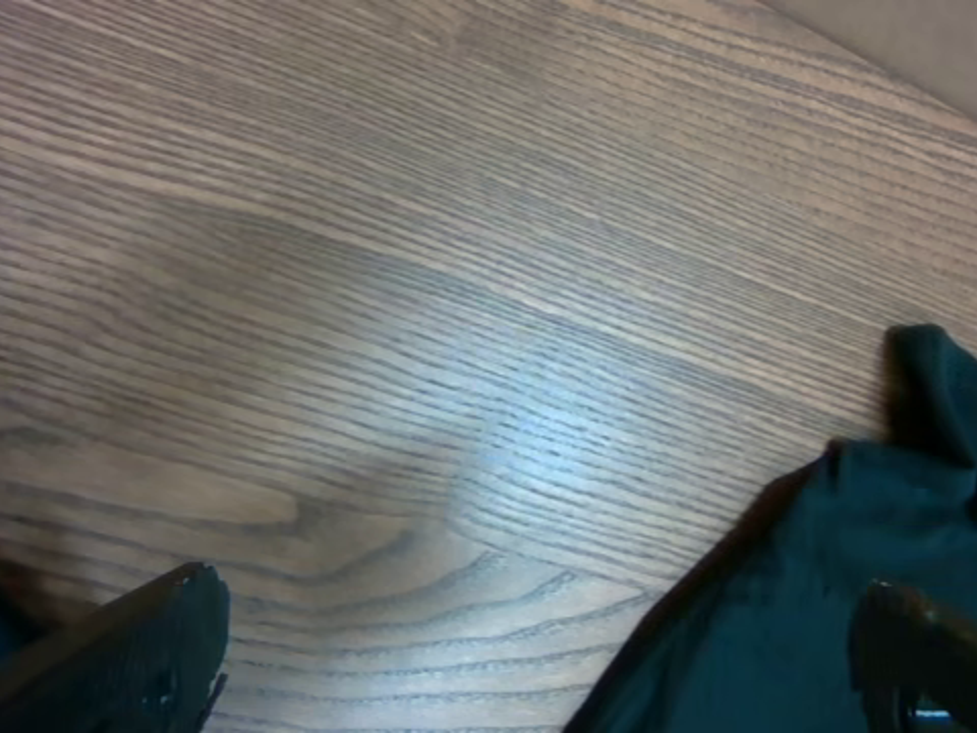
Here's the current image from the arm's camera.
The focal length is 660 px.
measured fingertip distance to the dark fabric @ (973, 510) (centimetres) = 27
